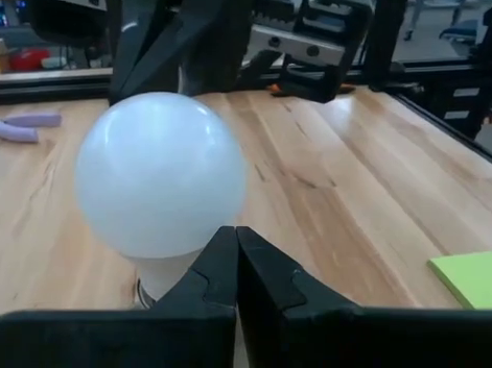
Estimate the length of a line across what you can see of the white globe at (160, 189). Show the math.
True size ≈ 5.5 cm
Edge pixels: (160, 93), (160, 258)
Apparent size = 258 - 93 = 165 px
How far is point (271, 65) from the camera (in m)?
0.565
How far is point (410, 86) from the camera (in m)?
0.584
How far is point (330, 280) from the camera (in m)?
0.245
